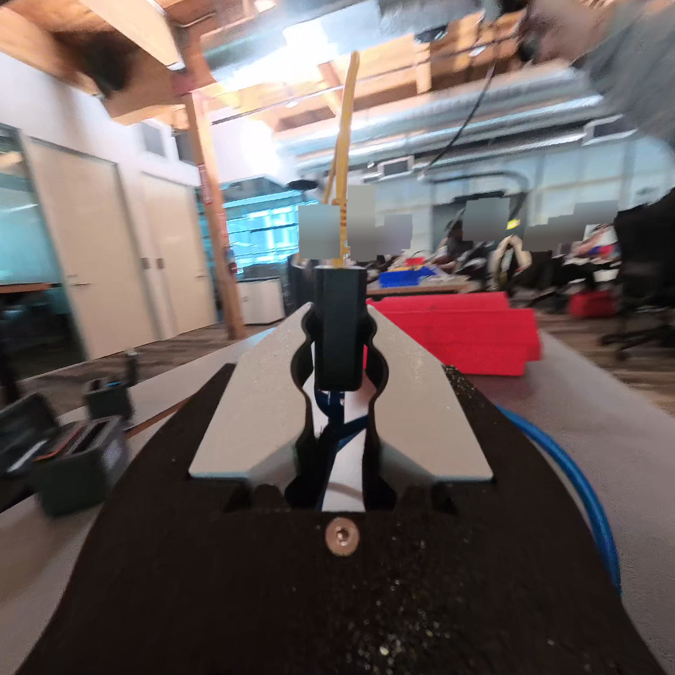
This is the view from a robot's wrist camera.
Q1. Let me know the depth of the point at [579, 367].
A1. 43.5 cm

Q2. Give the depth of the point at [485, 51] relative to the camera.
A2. 370.9 cm

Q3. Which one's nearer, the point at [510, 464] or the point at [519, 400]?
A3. the point at [510, 464]

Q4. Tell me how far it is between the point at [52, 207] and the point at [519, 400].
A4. 454.8 cm

